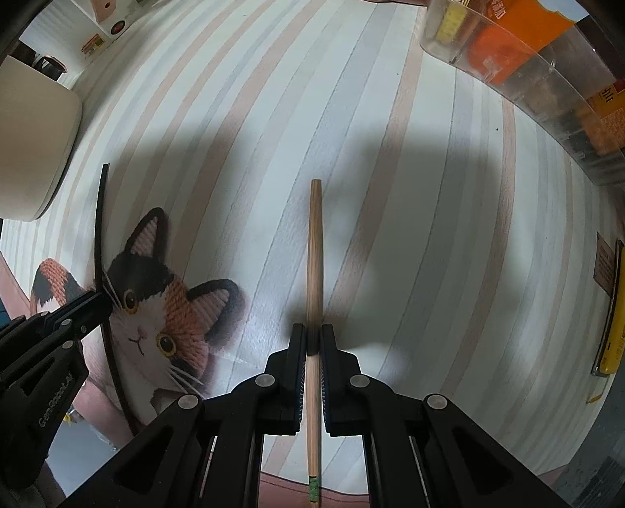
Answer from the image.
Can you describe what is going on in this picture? A black gripper is closed around a wooden stick above a striped surface with a cat printed on it, with various items around the edges.
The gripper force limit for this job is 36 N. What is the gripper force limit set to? 36 N
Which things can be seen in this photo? There is a wooden stick, a thin black stick, black gripper jaws, a striped cloth with a cat design, a clear container with items in it, a beige object and a yellow and black tool.
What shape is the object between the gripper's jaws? It is long, thin and straight, like a rod.
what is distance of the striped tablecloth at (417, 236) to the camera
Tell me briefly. Looks like 138 millimetres.
